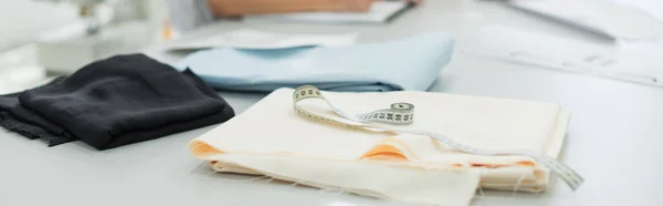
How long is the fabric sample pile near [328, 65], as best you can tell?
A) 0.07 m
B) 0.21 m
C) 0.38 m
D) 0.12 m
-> C
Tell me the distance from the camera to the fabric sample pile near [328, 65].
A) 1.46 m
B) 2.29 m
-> A
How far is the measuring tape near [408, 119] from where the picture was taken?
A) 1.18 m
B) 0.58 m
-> A
